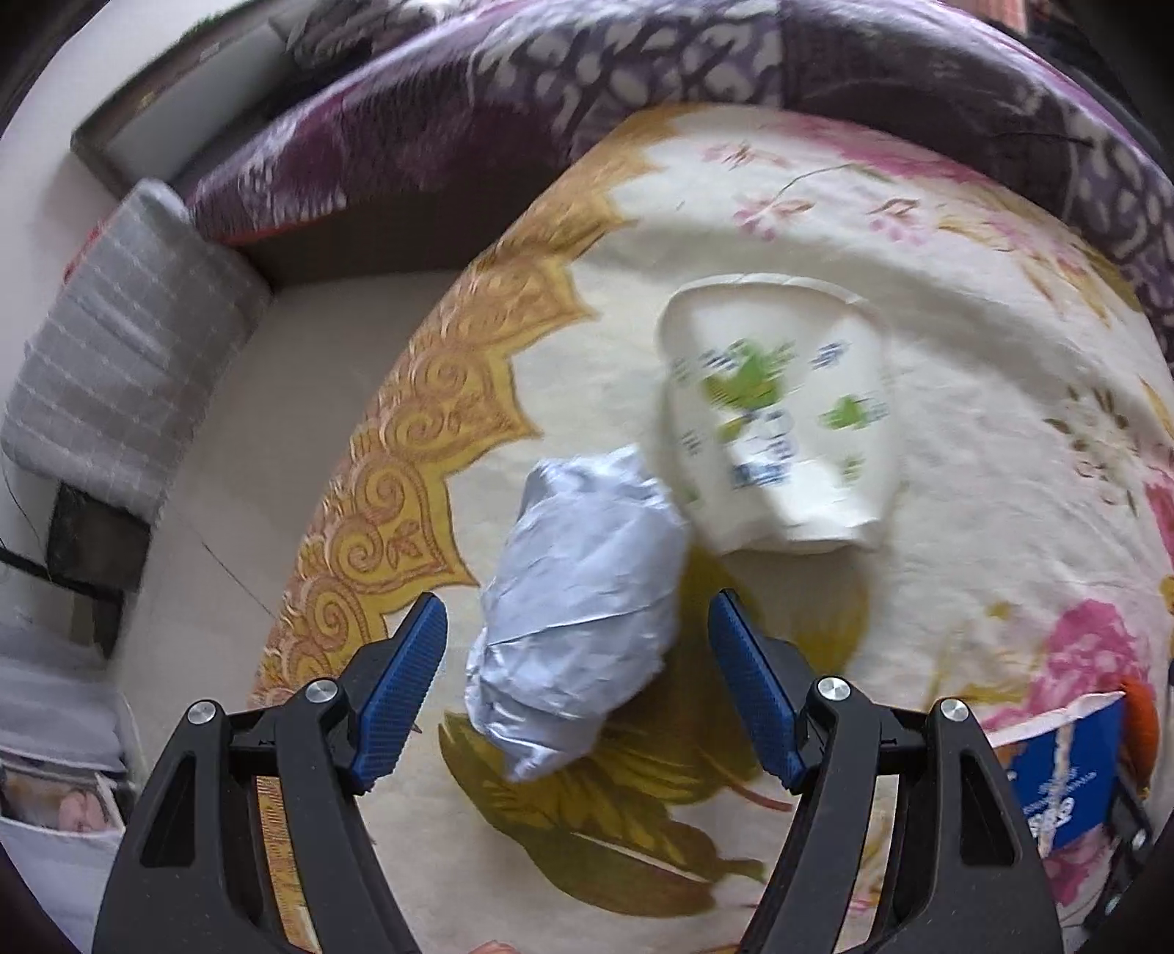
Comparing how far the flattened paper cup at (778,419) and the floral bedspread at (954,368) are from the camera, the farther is the floral bedspread.
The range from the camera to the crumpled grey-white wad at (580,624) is 9.7 cm.
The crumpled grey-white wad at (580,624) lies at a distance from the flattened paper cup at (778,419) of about 7.3 cm.
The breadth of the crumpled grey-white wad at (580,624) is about 5.0 cm.
